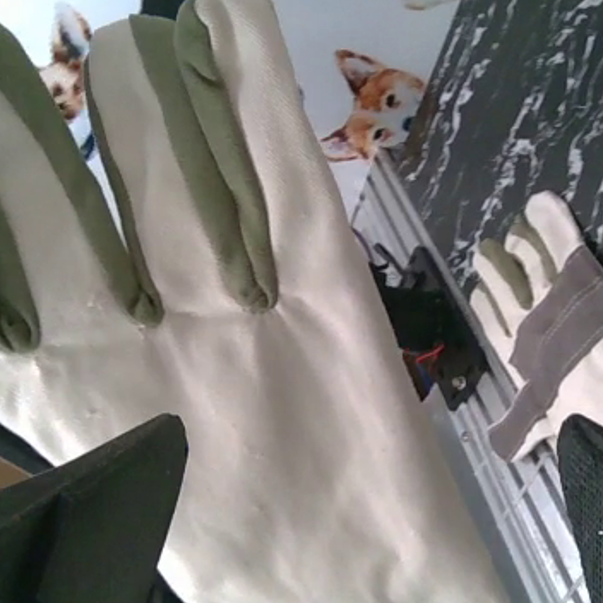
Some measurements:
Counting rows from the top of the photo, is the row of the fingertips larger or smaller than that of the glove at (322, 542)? Smaller.
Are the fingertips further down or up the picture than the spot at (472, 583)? Up.
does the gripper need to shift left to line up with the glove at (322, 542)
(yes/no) Yes.
